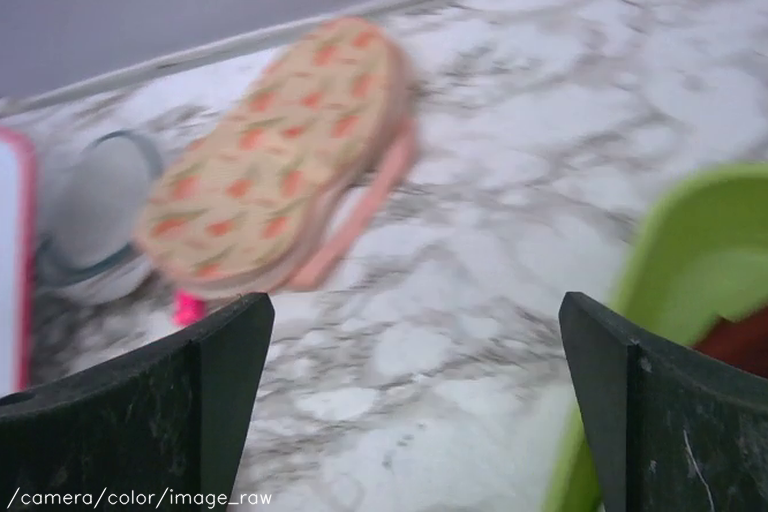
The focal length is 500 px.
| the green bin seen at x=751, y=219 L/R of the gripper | right |
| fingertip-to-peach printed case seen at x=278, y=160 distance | 0.38 meters |
